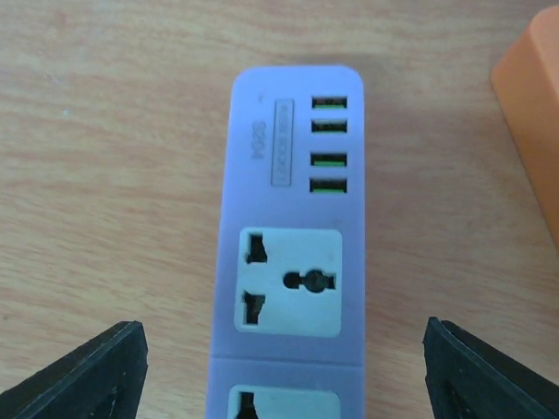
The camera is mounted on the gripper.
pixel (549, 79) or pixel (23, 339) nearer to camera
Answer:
Pixel (549, 79)
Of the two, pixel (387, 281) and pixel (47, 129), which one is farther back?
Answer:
Pixel (47, 129)
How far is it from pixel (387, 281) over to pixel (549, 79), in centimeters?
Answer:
9.3cm
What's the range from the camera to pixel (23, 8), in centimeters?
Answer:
19.5cm
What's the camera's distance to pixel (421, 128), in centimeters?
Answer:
15.6cm
